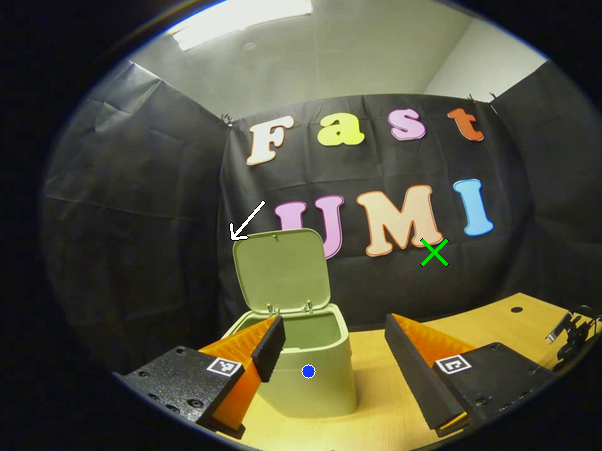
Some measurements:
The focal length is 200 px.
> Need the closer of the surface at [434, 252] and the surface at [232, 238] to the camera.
the surface at [434, 252]
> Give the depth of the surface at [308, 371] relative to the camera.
20.0 cm
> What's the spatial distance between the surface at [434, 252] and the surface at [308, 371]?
68.8 cm
